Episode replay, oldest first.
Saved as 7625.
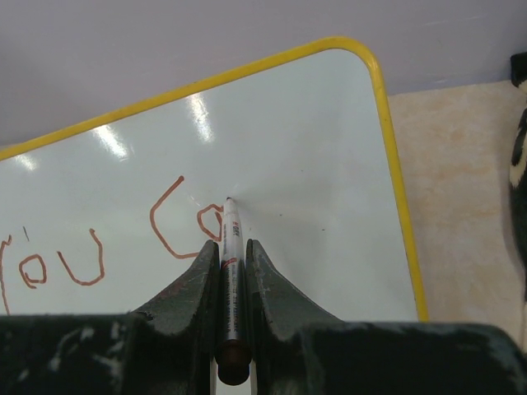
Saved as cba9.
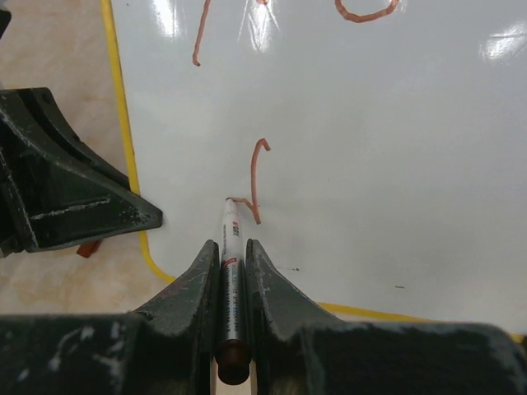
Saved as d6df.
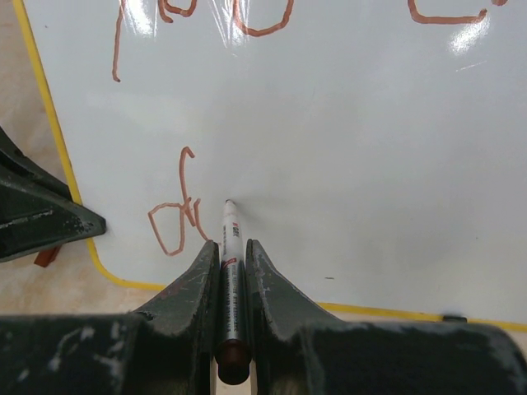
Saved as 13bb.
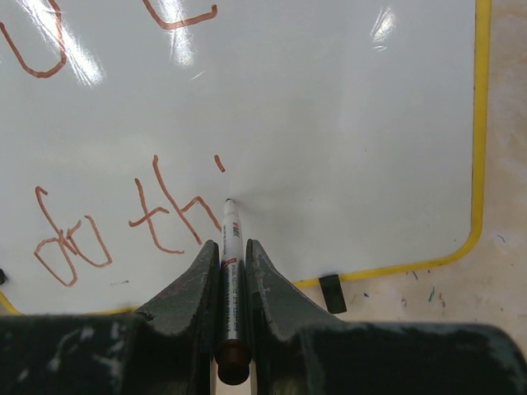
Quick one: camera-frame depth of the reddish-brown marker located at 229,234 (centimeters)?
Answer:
~15.9 cm
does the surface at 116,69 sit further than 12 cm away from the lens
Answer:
Yes
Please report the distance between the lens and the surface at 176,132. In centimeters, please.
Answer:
~19.9 cm
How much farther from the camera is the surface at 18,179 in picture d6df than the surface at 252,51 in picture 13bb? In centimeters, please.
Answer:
4.9 cm
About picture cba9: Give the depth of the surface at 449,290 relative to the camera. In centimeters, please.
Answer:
~21.6 cm
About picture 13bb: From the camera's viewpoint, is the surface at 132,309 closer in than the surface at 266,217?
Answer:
No
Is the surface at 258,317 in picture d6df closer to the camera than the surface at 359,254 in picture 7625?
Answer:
Yes
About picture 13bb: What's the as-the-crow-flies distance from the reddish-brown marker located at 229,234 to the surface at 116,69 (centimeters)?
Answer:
~10.7 cm
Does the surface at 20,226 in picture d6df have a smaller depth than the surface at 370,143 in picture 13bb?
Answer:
No
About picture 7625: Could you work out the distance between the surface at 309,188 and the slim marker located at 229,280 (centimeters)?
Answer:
~11.0 cm
